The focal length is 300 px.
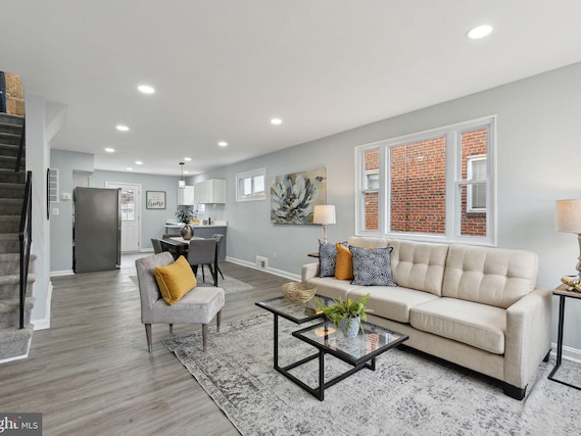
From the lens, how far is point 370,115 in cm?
389

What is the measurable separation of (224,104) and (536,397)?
387cm

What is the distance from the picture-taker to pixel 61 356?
2.68 metres

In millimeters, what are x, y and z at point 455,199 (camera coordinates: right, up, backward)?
(1879, 208, -3377)

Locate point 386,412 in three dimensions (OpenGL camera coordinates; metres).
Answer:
(0.61, -1.23, -1.91)

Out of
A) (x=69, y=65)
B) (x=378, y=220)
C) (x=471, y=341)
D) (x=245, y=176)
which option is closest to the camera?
(x=471, y=341)

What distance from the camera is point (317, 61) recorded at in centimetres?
254

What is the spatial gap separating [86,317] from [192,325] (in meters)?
1.37

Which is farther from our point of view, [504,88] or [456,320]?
[504,88]

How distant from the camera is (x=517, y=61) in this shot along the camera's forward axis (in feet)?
8.19

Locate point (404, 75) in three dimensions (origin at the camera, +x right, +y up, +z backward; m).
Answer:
(1.06, 1.32, -2.76)

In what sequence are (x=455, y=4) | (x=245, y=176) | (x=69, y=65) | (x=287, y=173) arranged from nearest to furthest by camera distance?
1. (x=455, y=4)
2. (x=69, y=65)
3. (x=287, y=173)
4. (x=245, y=176)

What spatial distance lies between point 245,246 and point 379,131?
413 cm

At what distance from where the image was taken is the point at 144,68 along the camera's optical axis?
8.88 ft

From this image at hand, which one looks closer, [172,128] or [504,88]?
[504,88]

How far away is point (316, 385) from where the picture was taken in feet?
7.20

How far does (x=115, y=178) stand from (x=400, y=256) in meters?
8.69

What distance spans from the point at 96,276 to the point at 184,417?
16.7 feet

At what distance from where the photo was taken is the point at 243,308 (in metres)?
3.93

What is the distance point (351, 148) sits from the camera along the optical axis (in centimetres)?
448

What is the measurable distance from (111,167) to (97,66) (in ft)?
21.2

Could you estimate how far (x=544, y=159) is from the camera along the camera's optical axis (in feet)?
8.81

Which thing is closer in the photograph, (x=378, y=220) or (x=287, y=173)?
(x=378, y=220)
